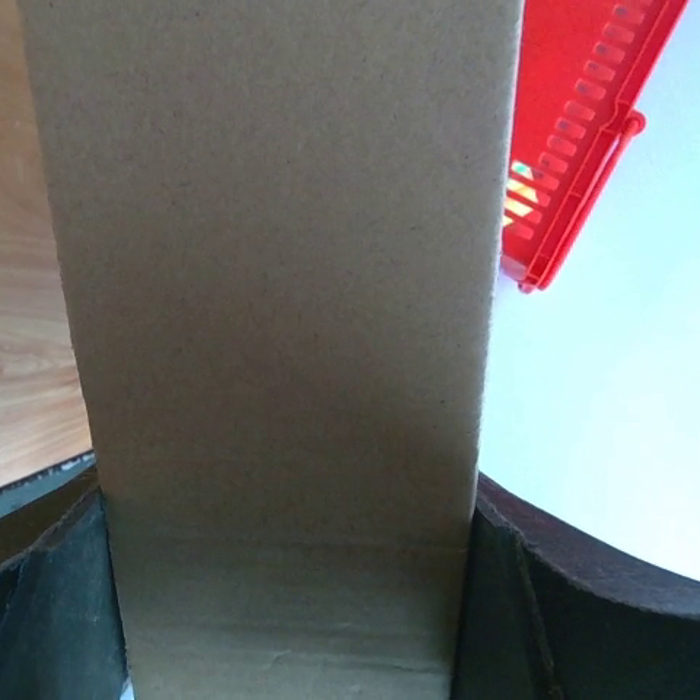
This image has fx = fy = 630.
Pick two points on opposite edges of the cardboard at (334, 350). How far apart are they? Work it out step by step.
True span: about 5.2 cm
Edges: (76, 350), (483, 350)
Apparent span = 483 - 76 = 407 px
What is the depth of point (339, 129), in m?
0.069
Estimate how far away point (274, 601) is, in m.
0.096
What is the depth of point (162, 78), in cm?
6.8
